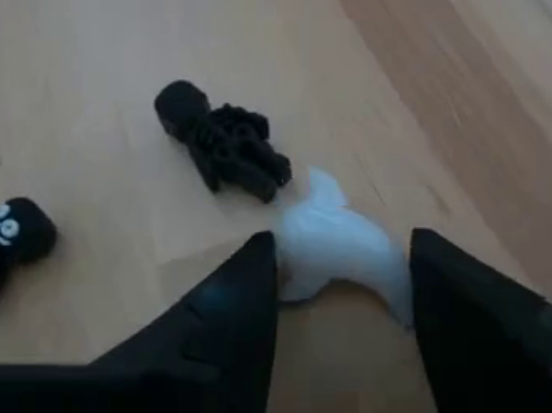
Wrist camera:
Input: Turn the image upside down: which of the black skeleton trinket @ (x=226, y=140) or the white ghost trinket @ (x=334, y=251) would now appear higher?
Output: the white ghost trinket
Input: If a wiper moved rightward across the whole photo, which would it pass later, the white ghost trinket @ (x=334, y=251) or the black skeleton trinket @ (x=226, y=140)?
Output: the white ghost trinket
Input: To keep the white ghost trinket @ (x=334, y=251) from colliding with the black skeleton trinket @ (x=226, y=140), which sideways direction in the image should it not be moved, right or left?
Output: left
